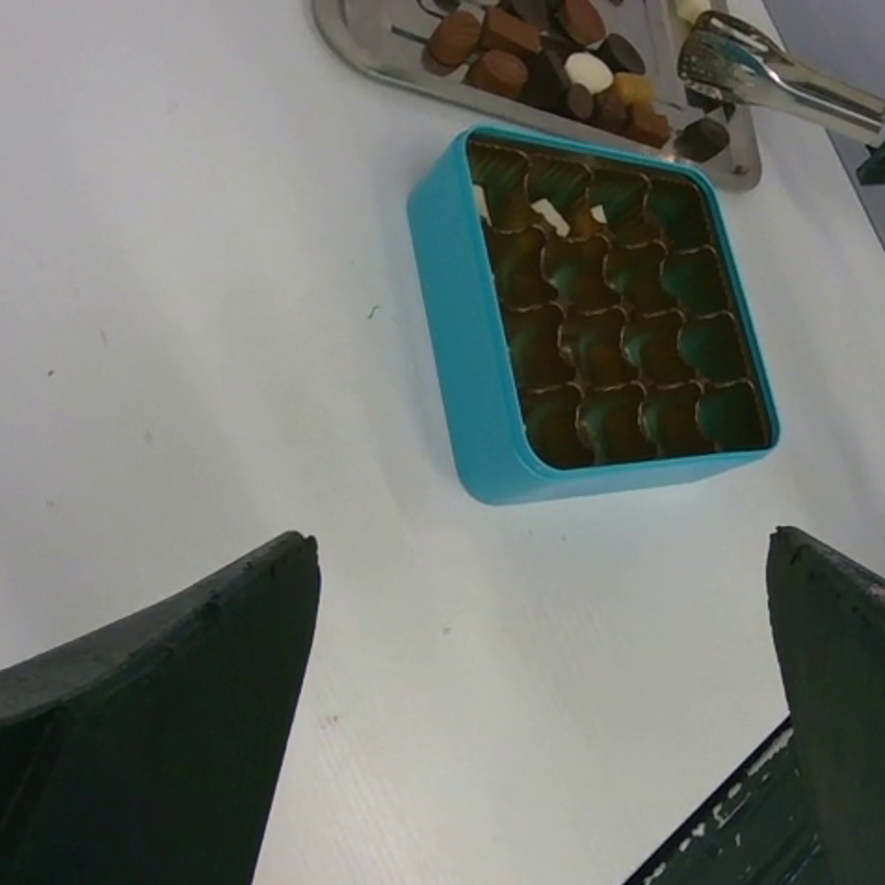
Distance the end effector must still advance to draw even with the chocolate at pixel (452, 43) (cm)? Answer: 39.2 cm.
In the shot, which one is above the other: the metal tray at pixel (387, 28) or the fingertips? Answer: The metal tray at pixel (387, 28).
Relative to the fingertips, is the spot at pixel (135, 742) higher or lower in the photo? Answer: Lower.
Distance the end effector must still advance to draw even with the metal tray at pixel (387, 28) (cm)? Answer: 39.3 cm.
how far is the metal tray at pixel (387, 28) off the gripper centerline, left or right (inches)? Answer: Left: 3.5 in.
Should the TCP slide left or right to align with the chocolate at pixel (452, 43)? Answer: Left.
